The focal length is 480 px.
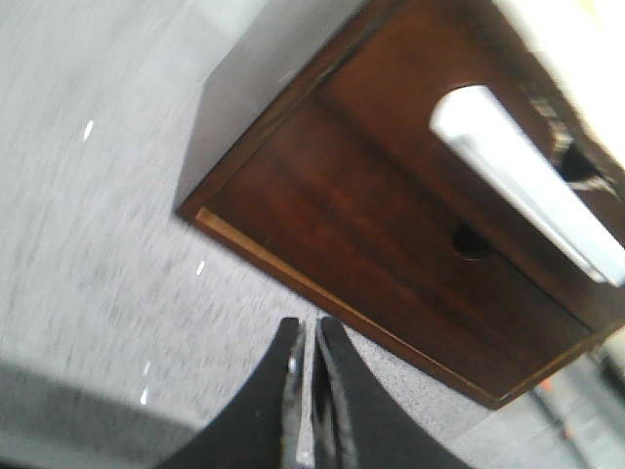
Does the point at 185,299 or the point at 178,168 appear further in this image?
the point at 178,168

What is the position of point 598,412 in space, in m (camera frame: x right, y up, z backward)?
(0.416, -0.288, -0.709)

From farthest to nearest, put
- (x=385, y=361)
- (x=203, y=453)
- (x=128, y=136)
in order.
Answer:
(x=385, y=361) → (x=128, y=136) → (x=203, y=453)

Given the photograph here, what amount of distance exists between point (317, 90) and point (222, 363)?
0.152 meters

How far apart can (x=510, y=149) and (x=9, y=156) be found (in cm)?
27.2

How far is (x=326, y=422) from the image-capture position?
0.082 meters

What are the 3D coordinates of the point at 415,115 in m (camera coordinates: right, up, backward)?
(0.057, 0.055, -0.269)

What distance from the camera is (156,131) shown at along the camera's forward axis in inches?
14.71

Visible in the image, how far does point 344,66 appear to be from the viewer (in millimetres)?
250

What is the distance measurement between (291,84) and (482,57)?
4.04 inches

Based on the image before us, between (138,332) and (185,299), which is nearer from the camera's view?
(138,332)

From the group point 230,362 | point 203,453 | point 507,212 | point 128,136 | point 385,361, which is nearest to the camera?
point 203,453

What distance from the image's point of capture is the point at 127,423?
0.200m

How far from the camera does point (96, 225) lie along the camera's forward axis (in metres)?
0.254

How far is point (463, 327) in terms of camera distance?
36.6 centimetres

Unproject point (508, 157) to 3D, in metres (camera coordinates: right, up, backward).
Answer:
(0.116, 0.034, -0.288)

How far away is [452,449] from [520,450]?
11.6 centimetres

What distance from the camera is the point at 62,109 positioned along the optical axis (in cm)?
30.5

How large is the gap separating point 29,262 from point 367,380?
183mm

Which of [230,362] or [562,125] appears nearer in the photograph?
[230,362]

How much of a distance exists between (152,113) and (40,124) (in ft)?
0.387

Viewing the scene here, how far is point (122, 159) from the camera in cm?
31.3

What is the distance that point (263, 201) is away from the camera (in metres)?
0.301
